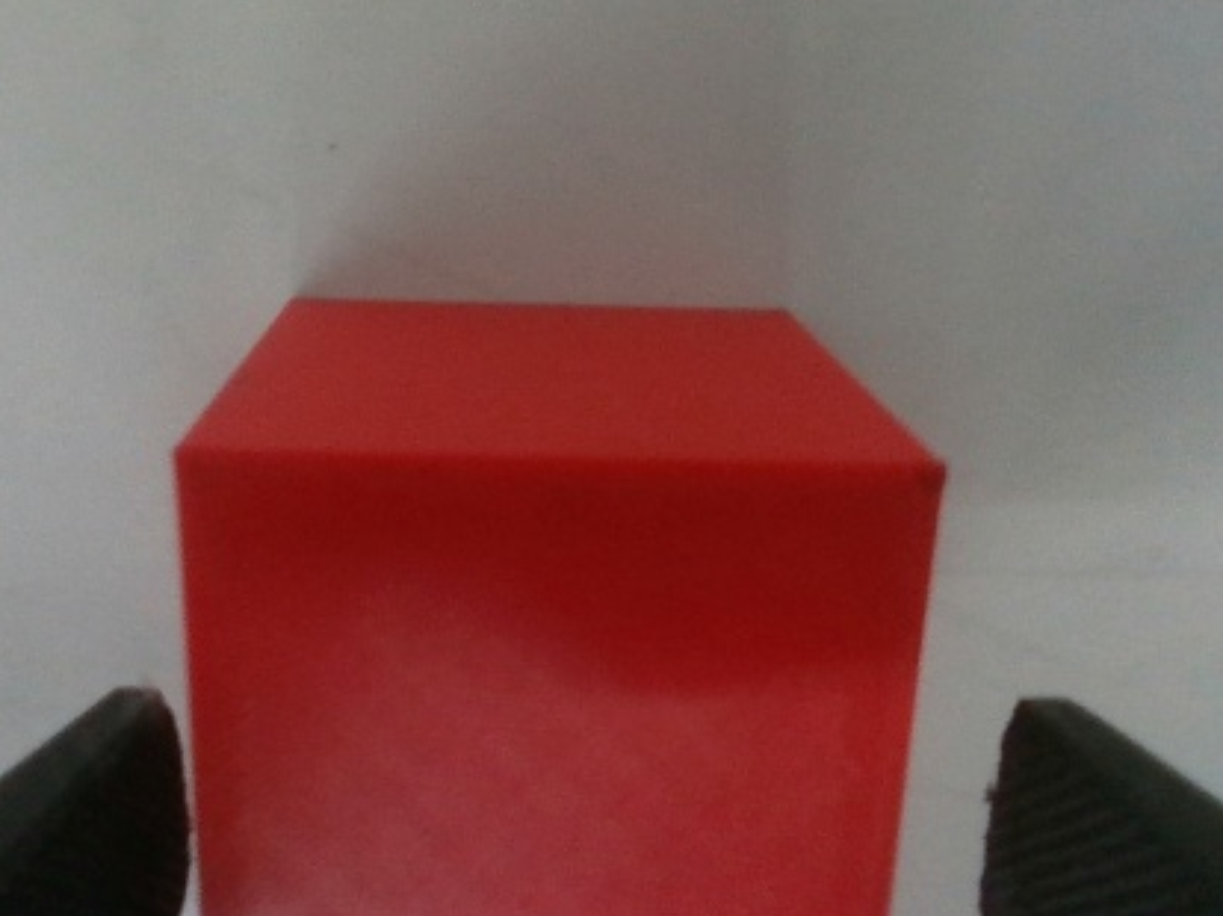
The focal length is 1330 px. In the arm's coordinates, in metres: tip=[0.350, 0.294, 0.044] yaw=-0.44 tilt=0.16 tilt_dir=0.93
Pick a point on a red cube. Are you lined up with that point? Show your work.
Red cube: at (556, 521)
Going straight down, the gripper lands at: (577, 804)
Gap right in the picture ≈ -0.004 m
Gap up in the picture ≈ 0.031 m
Picture right, in the arm's axes = (cos(yaw), sin(yaw)) = (cos(-0.44), sin(-0.44)) = (0.905, -0.426)
Picture up, in the arm's axes = (-sin(yaw), cos(yaw)) = (0.426, 0.905)
Move = gap right × picture right + gap up × picture up = -0.004 × (0.905, -0.426) + 0.031 × (0.426, 0.905) = (0.010, 0.030) m
Target = tip + move = (0.350, 0.294) + (0.010, 0.030) = (0.360, 0.324) m
Distance to move = √(0.010² + 0.030²) = 0.032 m
Lined up (within 0.02 m)? 0.032 ≥ 0.02, so no
